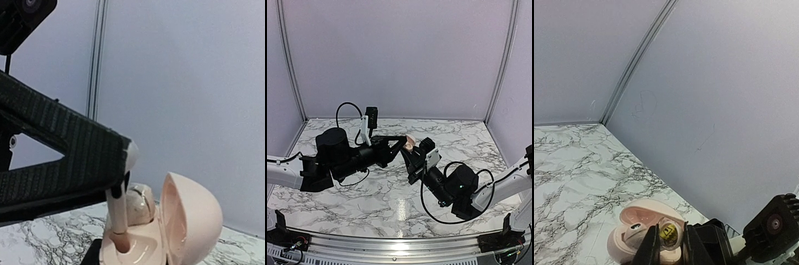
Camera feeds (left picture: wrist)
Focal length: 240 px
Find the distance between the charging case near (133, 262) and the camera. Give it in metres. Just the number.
0.065

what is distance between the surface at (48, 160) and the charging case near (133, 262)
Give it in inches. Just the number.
31.1

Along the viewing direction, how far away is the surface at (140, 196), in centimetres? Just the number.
8.8

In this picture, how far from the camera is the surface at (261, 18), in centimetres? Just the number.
51.8

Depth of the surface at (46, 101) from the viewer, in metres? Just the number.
0.070

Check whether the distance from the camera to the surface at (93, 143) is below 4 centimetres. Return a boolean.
False

